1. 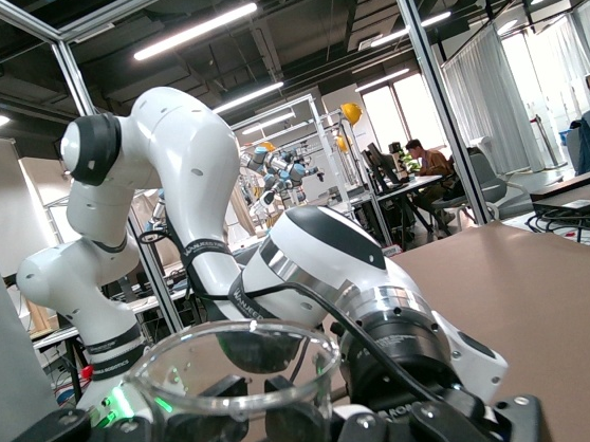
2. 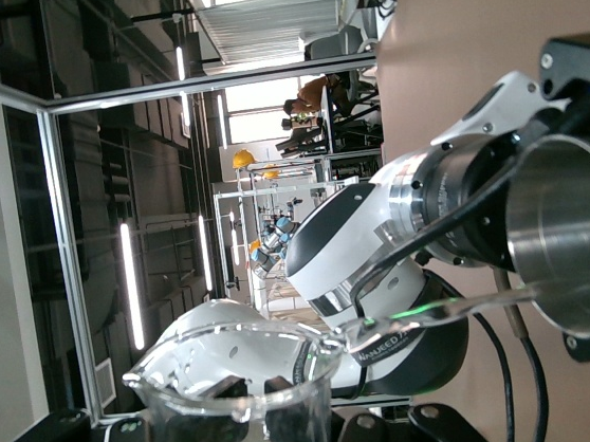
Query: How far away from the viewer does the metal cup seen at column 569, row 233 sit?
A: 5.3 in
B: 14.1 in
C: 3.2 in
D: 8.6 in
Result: A
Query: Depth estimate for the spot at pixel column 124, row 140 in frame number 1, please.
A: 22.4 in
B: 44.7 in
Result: A
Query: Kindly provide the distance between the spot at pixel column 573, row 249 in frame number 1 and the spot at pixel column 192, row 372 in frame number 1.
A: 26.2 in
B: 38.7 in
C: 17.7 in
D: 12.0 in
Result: B
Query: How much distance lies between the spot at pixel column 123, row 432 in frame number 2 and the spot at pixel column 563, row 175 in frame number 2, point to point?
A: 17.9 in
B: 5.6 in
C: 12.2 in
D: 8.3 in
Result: B
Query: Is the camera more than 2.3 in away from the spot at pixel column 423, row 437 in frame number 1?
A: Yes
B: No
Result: A
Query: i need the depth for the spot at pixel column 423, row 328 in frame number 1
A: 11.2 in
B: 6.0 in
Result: A
